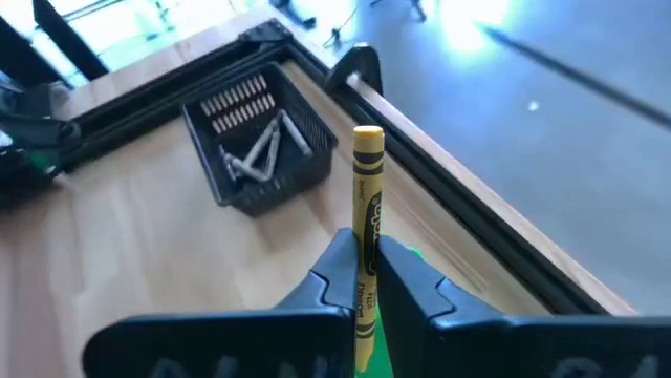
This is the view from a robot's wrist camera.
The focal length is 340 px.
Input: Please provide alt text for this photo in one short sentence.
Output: A robotic gripper holds a yellow crayon upright above a wooden table with a small black basket on it.
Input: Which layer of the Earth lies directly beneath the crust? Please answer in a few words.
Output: The mantle.
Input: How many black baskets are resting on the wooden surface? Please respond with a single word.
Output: One
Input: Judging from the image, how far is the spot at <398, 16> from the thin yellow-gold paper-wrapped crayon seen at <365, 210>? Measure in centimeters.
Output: As the crow flies, the spot at <398, 16> to the thin yellow-gold paper-wrapped crayon seen at <365, 210> is 226.9 centimeters.
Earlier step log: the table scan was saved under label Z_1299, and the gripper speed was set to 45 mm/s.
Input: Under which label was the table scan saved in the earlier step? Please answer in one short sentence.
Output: The table scan was saved under the label Z_1299.
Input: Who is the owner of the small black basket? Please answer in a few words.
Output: The photo cannot reveal that.
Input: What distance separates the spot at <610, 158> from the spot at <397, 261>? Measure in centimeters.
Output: The vector from the spot at <610, 158> to the spot at <397, 261> has a length of 155.8 centimeters.
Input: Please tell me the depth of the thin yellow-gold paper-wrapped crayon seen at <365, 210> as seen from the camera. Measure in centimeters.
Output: The thin yellow-gold paper-wrapped crayon seen at <365, 210> appears at a camera distance of 10.1 centimeters.
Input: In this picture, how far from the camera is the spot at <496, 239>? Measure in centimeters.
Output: The spot at <496, 239> appears at a camera distance of 25.9 centimeters.
